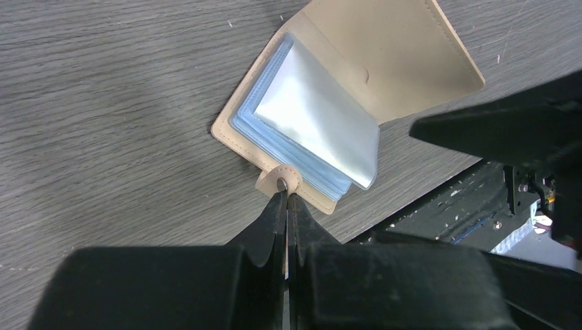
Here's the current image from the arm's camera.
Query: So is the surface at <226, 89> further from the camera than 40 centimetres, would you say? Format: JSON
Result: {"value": false}
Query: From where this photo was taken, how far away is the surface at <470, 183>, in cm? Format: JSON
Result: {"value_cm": 31.1}
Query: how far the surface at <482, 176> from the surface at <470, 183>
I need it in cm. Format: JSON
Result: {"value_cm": 2.2}
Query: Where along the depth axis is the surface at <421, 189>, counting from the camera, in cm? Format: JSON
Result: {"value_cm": 27.6}
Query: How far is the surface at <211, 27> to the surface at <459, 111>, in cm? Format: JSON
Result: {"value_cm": 14.2}
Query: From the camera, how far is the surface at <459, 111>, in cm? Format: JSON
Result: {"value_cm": 15.2}
